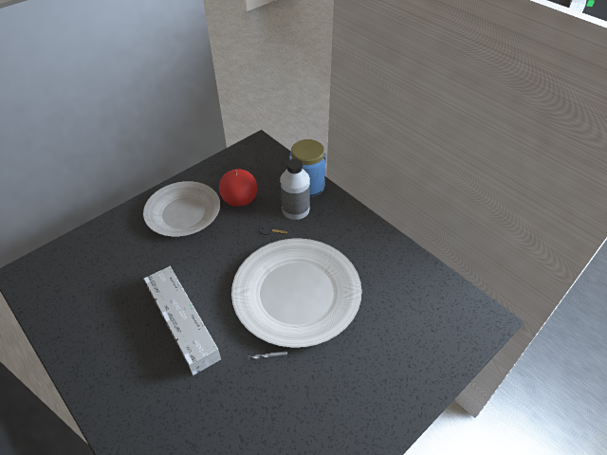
Operator: Which is farther away in this picture, the spot at [228, 393] or the plate at [181, 209]?
Robot: plate at [181, 209]
Operator: What is the distance between the camera and the bottle at [295, 191], in metres? Just the number.
Robot: 0.956
Operator: in the picture how much farther away the spot at [34, 396] is than the spot at [209, 204]
Measure in metres. Just the number.
Robot: 0.166
